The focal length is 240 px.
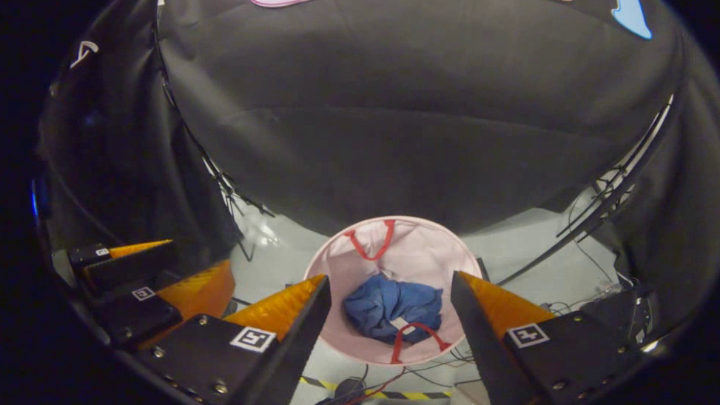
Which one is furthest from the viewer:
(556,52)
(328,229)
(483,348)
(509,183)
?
(328,229)

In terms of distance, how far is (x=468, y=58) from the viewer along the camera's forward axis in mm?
329

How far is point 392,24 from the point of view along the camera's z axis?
0.309 metres

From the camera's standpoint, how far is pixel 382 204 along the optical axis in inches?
28.89

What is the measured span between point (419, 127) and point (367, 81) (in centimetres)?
16.1

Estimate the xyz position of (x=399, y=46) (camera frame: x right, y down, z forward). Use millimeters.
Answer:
(65, -327, 343)

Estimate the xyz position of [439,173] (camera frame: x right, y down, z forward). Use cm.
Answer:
(20.4, -8.3, 58.1)

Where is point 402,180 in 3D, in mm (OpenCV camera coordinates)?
(114, -68, 627)

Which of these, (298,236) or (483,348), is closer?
(483,348)

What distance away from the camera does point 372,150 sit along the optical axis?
0.557 m

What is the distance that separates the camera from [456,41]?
0.307 meters

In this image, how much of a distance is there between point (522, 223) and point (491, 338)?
1.134 m

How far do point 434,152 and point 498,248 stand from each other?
26.89 inches

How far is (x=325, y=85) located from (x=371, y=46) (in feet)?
0.441

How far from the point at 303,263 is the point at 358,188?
515 mm

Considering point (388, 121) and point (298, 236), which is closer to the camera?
point (388, 121)

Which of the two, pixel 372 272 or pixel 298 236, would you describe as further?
pixel 298 236

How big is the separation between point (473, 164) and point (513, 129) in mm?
148

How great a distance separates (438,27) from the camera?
295 millimetres

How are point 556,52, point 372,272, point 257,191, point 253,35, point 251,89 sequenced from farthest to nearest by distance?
point 257,191 > point 372,272 > point 251,89 > point 253,35 > point 556,52

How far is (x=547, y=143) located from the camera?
41.1 centimetres

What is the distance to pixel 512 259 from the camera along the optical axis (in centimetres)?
84.7

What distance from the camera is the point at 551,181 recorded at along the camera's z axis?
1.693 ft
